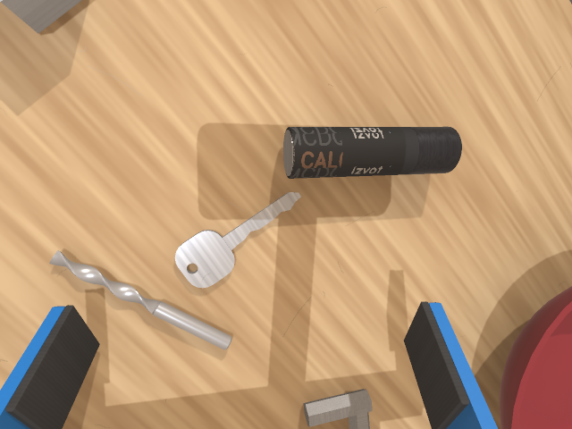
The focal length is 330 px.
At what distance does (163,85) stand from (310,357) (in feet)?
0.40

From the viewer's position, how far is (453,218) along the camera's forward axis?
0.14 m

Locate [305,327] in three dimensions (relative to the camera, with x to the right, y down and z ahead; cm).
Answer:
(0.8, 4.7, 13.5)

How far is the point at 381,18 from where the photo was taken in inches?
5.11

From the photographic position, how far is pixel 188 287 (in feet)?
0.41

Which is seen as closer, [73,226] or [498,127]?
[73,226]

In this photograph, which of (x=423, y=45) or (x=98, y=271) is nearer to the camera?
(x=98, y=271)

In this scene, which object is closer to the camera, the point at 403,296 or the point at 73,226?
the point at 73,226

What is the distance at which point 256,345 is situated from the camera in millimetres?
131

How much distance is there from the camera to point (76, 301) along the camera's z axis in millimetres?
116

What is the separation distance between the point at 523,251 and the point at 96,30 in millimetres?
198

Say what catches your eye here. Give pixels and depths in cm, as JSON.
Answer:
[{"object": "battery", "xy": [369, 151], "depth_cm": 11.4}, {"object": "key", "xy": [219, 248], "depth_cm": 12.2}]

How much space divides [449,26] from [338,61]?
0.170 feet

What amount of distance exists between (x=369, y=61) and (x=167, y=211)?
0.10 meters

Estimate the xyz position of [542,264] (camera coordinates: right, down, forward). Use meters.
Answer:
(0.124, 0.024, 0.157)

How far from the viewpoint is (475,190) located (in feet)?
0.48

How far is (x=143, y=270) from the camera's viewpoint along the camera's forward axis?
0.12 meters

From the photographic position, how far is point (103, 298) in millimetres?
118
